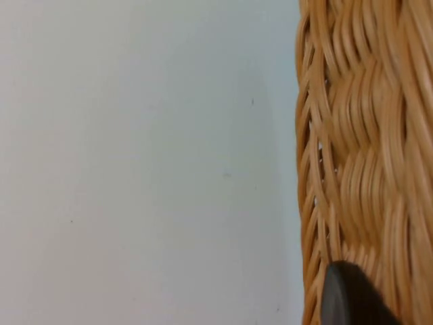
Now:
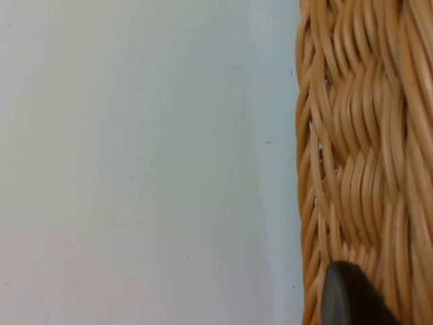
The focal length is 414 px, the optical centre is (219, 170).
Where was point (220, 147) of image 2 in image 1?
[173, 180]
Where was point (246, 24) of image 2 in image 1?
[205, 48]
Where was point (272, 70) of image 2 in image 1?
[235, 93]
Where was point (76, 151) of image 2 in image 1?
[10, 196]
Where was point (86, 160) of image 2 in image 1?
[20, 204]
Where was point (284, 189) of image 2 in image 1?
[246, 220]
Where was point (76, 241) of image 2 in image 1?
[8, 289]
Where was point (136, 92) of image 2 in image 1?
[77, 129]
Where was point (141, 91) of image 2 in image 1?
[83, 128]
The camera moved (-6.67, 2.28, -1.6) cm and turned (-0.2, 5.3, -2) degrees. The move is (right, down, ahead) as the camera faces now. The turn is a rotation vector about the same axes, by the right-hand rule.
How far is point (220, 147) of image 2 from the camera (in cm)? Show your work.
Same point in image 1: (173, 180)
Lens distortion: small
Without the rotation = (173, 180) rotated by (0.2, -5.3, 2) degrees = (133, 176)
Parallax in x = 133 - 220 = -87 px
Pixels from centre = 133 - 219 = -86 px
Depth = (focal length * move right - pixels from centre * move ahead) / parallax = (414 * (-6.67) - (-86) * (-1.6)) / (-87) = (-2761.38 - 137.6) / (-87) = -2898.98 / (-87) = 33.3 cm
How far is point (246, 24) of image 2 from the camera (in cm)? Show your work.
Same point in image 1: (205, 48)
Lens distortion: small
Without the rotation = (205, 48) rotated by (0.2, -5.3, 2) degrees = (171, 44)
Parallax in x = 171 - 246 = -75 px
Pixels from centre = 171 - 219 = -48 px
Depth = (focal length * move right - pixels from centre * move ahead) / parallax = (414 * (-6.67) - (-48) * (-1.6)) / (-75) = (-2761.38 - 76.8) / (-75) = -2838.18 / (-75) = 37.8 cm
